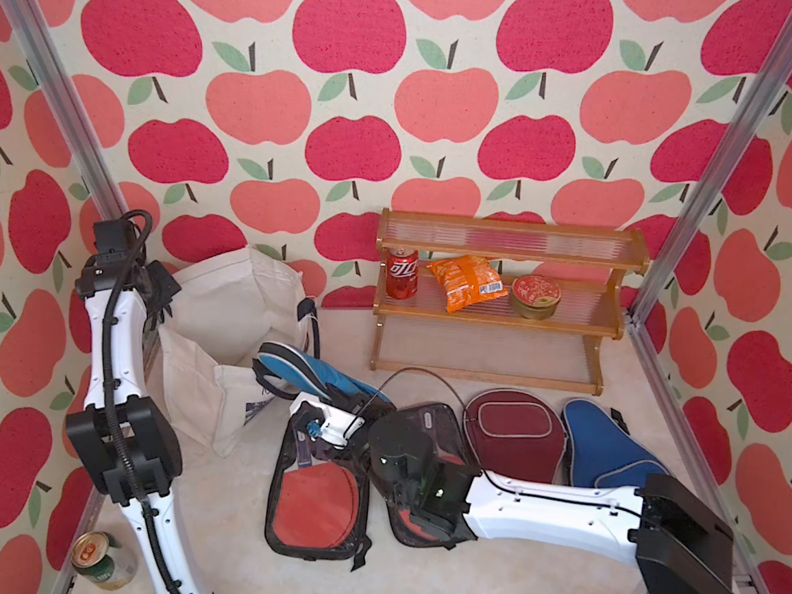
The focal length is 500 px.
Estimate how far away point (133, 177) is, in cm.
99.6
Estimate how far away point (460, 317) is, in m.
1.002
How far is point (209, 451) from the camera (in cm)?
98.3
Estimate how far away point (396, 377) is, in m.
0.616
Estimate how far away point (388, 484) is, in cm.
58.6
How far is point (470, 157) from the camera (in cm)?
98.8
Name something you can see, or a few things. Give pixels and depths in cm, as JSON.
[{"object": "red cola can", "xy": [401, 263], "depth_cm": 96.4}, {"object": "orange snack bag", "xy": [465, 281], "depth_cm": 100.5}, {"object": "wooden two-tier shelf", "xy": [479, 273], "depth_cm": 101.4}]
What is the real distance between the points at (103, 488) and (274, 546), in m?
0.346
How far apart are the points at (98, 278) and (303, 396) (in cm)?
31.8
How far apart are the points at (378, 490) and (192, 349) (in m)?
0.430
